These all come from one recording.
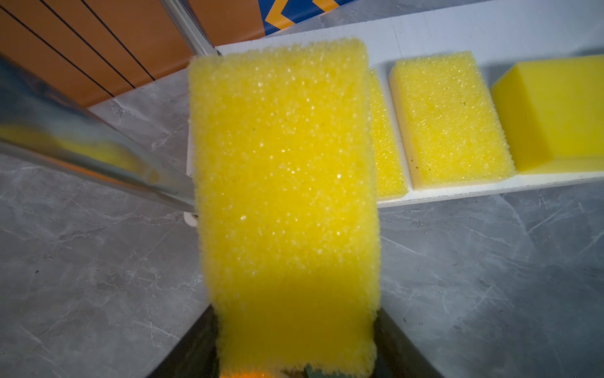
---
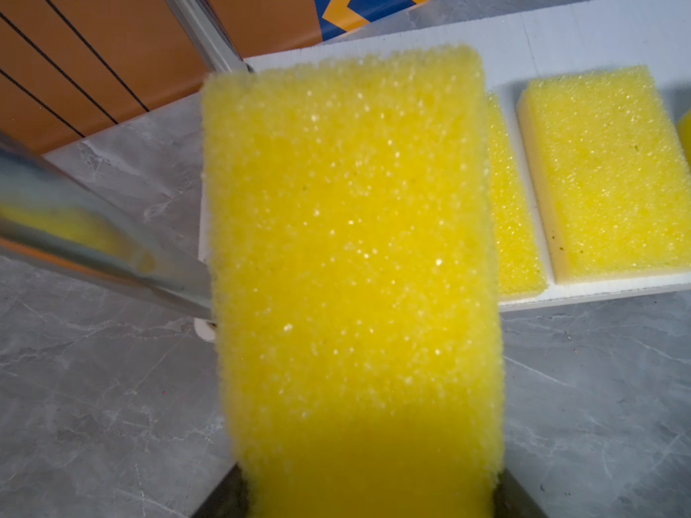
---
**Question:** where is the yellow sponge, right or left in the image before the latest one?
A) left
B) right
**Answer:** B) right

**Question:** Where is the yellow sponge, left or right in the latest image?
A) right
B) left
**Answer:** A) right

